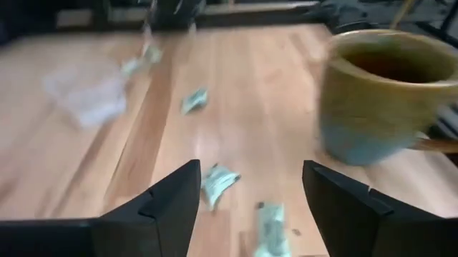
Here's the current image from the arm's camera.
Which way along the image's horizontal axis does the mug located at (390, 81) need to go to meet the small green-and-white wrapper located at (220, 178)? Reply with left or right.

left

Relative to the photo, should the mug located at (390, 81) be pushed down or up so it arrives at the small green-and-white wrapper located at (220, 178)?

down

